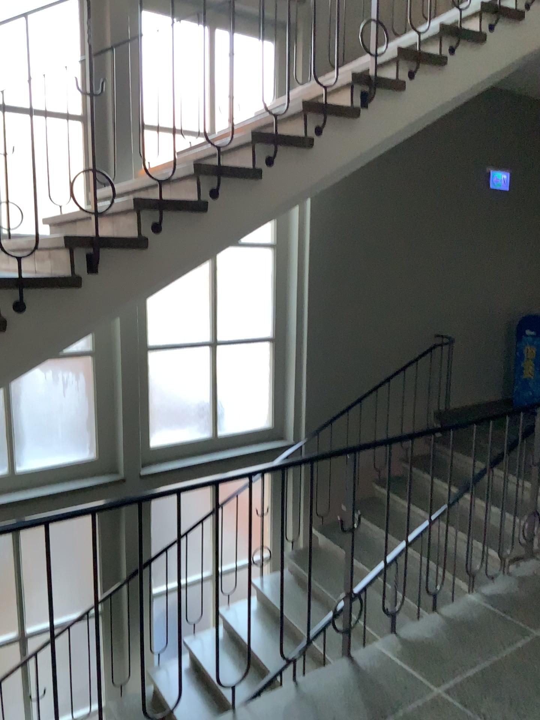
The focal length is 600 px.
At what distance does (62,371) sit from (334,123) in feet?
8.77

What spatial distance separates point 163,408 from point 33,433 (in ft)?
3.45

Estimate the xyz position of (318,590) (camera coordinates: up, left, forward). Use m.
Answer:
(-1.89, -0.39, 4.75)

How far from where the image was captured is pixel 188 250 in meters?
2.74

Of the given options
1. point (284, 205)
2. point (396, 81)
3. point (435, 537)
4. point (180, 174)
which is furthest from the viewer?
point (435, 537)

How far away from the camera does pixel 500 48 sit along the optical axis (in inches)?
138

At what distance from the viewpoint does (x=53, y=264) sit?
8.00 feet

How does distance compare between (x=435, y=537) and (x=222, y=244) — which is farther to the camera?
(x=435, y=537)

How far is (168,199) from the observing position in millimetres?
2801

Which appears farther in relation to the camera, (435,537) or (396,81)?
(435,537)

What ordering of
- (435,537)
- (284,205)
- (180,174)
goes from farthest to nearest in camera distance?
(435,537)
(284,205)
(180,174)

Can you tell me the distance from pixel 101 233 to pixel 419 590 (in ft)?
10.00

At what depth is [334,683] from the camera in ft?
8.02

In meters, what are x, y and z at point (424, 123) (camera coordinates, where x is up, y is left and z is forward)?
(1.31, -0.89, 3.42)

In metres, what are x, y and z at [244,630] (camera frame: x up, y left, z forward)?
(-2.17, 0.19, 4.68)

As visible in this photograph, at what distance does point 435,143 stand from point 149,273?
228 centimetres

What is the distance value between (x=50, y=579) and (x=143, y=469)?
1.04m

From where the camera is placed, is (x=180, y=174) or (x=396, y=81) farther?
(x=396, y=81)

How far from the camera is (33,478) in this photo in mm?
4336

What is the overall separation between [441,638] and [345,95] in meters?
2.63

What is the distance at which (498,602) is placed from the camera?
9.84ft

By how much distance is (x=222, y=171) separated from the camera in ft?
9.20

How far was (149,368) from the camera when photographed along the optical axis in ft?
15.9
